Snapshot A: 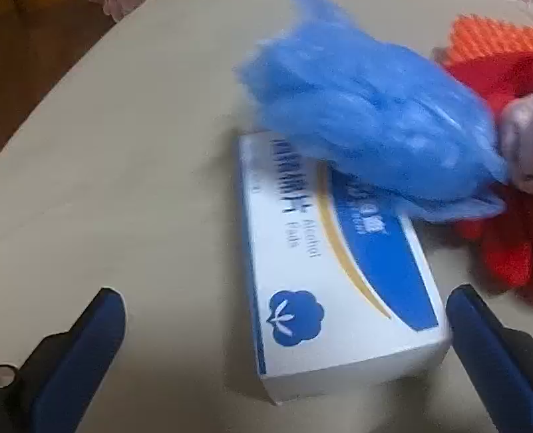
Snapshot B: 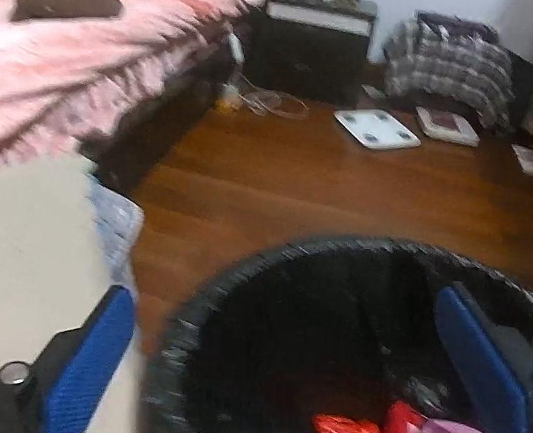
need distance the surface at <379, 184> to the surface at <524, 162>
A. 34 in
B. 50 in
A. 34 in
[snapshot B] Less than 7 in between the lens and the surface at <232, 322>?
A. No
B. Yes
A. No
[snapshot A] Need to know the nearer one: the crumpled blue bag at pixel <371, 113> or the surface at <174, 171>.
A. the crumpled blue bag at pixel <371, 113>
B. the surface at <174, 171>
A. the crumpled blue bag at pixel <371, 113>
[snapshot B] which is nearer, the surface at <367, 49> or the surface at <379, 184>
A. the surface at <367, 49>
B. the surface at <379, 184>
B. the surface at <379, 184>
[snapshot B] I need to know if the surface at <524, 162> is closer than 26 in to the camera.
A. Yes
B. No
B. No
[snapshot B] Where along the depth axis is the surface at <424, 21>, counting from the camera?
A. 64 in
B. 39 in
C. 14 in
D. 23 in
A. 64 in
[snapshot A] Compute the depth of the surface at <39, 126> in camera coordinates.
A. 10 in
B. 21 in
A. 10 in
